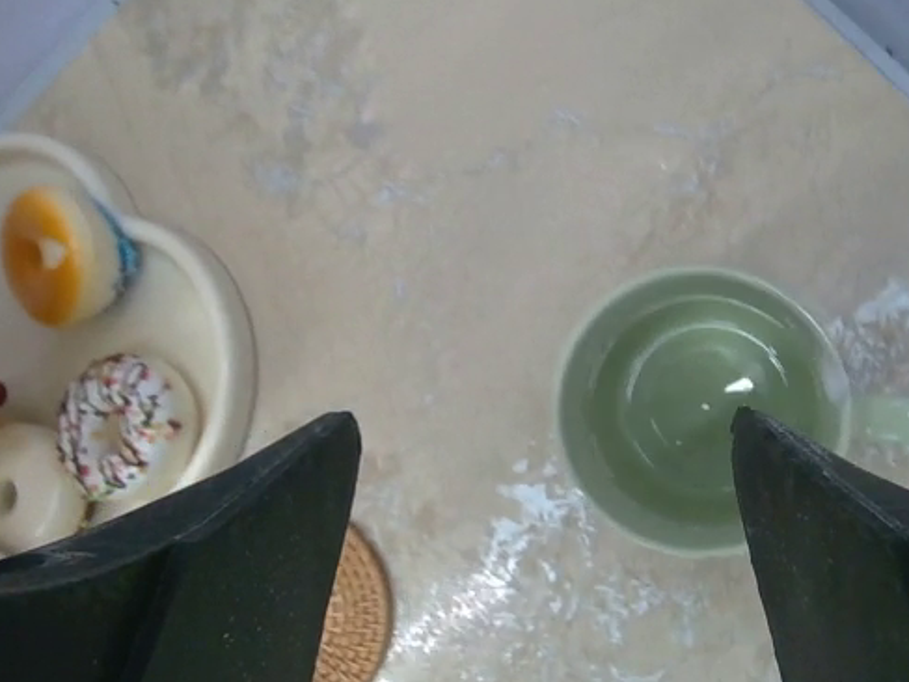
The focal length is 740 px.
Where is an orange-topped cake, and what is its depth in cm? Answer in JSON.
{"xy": [67, 250], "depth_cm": 33.5}
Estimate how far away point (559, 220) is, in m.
0.323
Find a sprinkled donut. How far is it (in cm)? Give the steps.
Location: (118, 422)
Edges: (67, 469), (171, 376)
Apparent size = sqrt((171 - 67)^2 + (469 - 376)^2) = 140 px
Actual size: about 6.5 cm
Distance = focal length * actual size / apparent size = 740 * 6.5 / 140 = 34.4 cm
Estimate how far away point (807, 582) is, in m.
0.106
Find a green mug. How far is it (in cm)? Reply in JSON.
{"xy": [703, 405], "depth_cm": 29.8}
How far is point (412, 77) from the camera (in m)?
0.348
